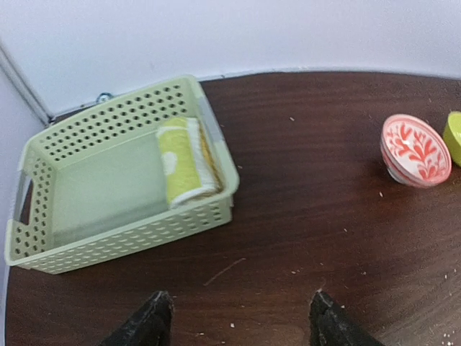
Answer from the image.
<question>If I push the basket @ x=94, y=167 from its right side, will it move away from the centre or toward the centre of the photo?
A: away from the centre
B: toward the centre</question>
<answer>A: away from the centre</answer>
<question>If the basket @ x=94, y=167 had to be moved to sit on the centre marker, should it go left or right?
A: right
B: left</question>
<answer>A: right</answer>
